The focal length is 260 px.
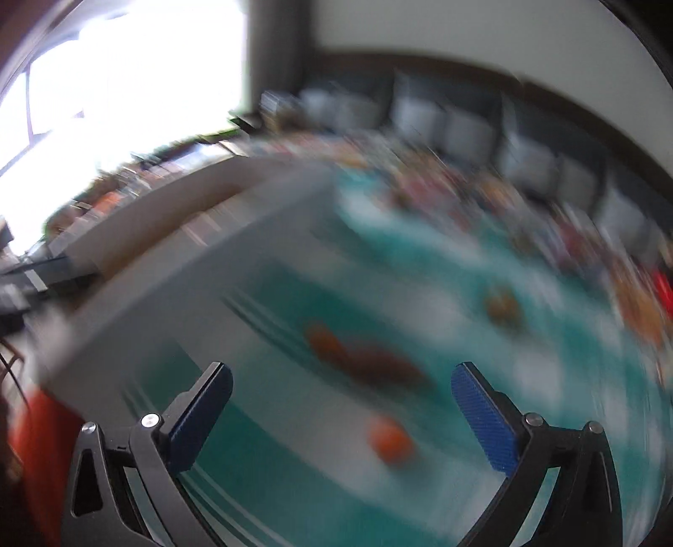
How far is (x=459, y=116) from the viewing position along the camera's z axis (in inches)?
36.05

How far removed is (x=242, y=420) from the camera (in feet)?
0.655

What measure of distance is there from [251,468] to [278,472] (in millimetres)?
23

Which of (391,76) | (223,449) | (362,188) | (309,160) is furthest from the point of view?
(391,76)

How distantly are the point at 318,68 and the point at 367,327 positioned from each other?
178.8 cm

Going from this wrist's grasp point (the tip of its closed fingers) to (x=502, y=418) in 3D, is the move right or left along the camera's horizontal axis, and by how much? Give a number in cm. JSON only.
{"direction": "right", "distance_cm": 5.0}

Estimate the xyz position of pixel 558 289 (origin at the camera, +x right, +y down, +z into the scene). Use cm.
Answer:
(37.9, -0.1, 33.3)

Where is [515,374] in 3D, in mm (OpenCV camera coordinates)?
(197, 95, 233)

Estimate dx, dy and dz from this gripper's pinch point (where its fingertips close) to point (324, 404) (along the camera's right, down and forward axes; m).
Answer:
(-0.016, 0.067, 0.089)

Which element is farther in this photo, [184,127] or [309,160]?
[184,127]

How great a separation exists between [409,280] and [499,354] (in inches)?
5.92

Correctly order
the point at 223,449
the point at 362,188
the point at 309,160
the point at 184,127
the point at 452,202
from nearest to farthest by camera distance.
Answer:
the point at 223,449
the point at 309,160
the point at 452,202
the point at 362,188
the point at 184,127

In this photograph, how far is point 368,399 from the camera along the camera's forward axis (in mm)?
222

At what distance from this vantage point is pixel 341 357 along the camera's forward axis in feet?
0.764

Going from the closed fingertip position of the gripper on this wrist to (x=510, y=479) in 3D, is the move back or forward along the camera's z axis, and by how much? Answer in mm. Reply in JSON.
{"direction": "back", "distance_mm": 89}

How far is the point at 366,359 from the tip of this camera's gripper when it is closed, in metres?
0.095

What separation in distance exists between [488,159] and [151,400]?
1398 mm

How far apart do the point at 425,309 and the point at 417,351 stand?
0.061m

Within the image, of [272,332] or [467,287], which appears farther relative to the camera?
[467,287]

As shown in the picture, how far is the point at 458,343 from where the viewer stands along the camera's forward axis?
26.4 centimetres

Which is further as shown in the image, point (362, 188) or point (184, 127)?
point (184, 127)

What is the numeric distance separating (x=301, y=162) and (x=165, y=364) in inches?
14.26

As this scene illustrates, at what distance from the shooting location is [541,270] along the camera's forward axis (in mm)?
366

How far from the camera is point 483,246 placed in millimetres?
400

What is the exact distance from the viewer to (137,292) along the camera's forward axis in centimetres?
19.2

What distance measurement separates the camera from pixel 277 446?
18.7 centimetres

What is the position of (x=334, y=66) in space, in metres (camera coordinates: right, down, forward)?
(-0.037, -1.397, 1.176)
